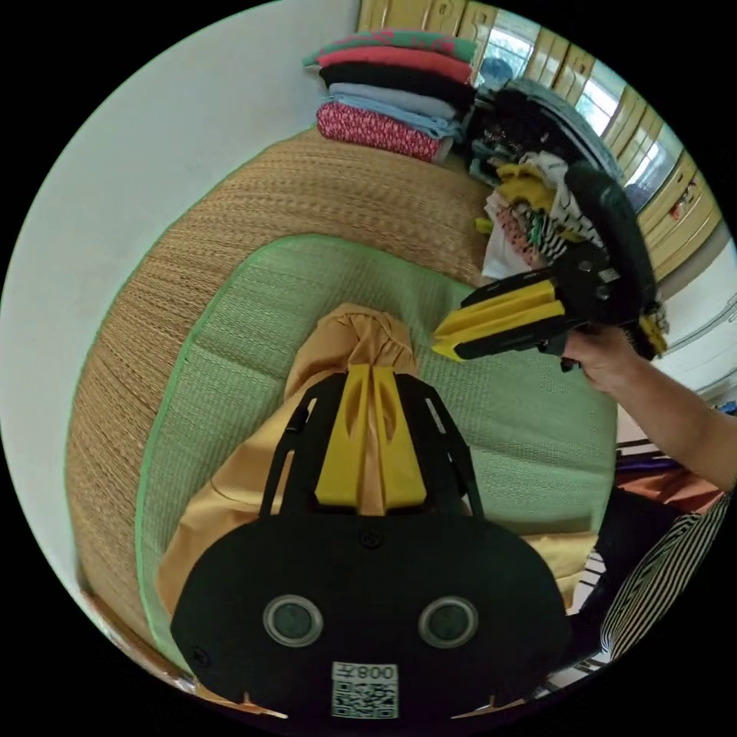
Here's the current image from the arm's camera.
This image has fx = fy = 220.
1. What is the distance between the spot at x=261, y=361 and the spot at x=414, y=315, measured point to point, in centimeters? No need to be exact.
23 cm
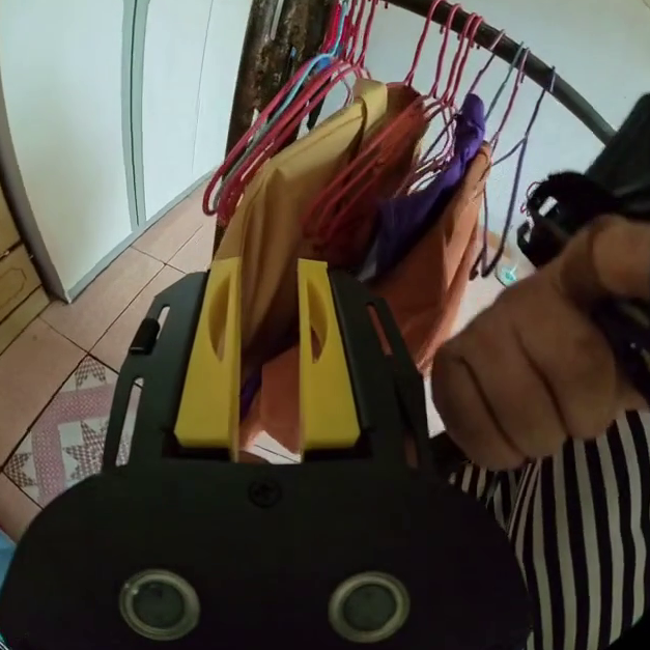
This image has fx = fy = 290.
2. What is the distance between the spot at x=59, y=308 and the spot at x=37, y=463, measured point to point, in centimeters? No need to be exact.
75 cm
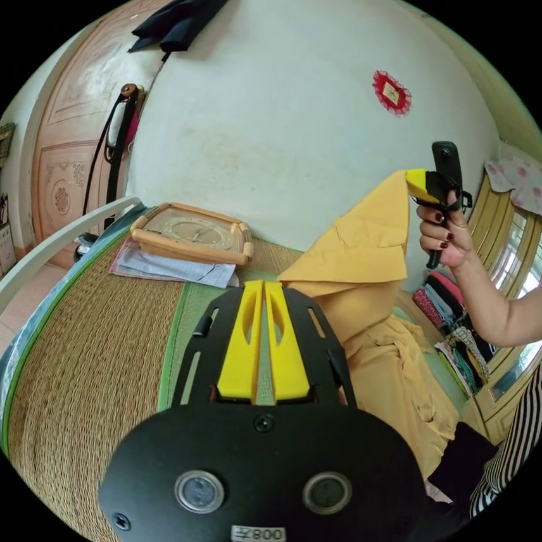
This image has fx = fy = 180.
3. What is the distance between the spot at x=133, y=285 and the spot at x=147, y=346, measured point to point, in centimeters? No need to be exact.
23 cm
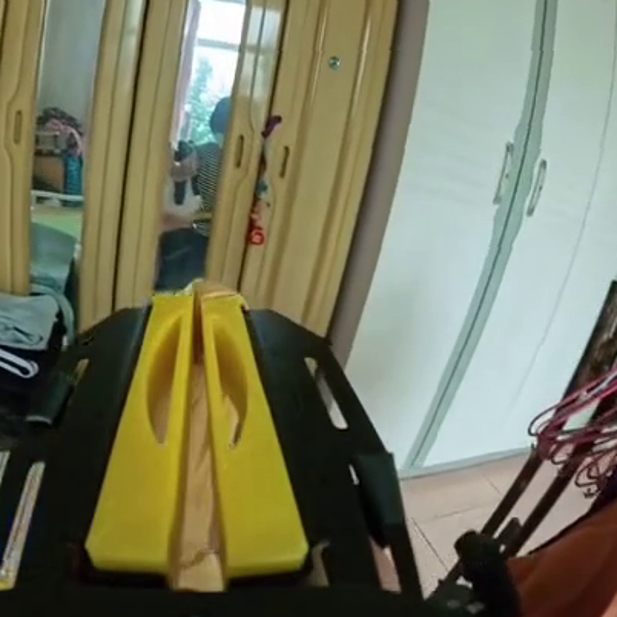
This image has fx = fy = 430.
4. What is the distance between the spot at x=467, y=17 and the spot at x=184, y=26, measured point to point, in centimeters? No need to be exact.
92 cm
